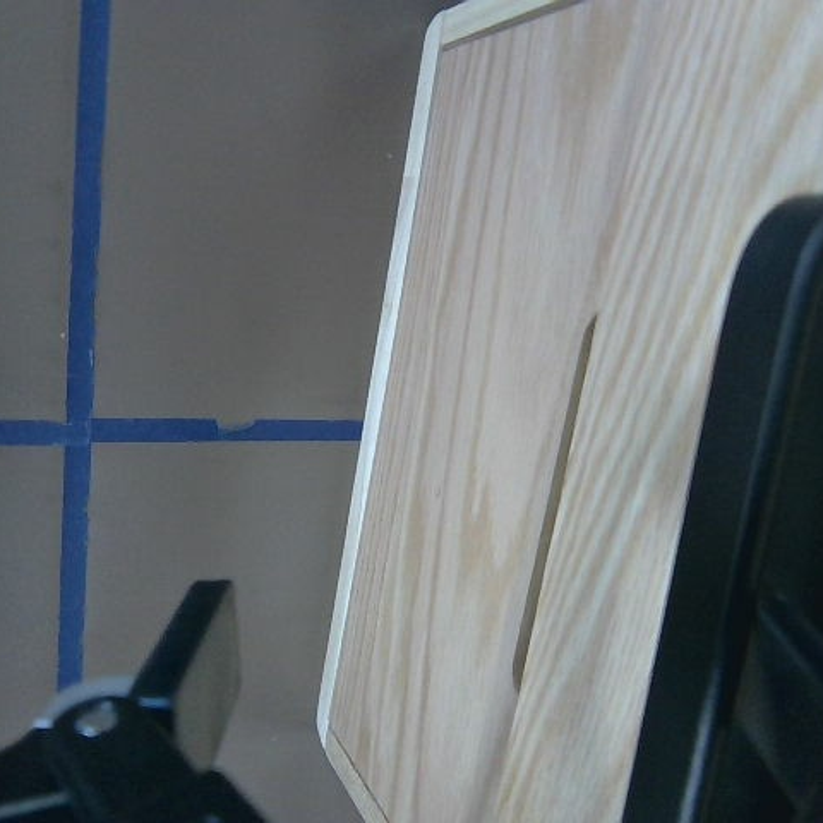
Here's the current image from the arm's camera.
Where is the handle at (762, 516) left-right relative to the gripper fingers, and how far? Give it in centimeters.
right by 4.5
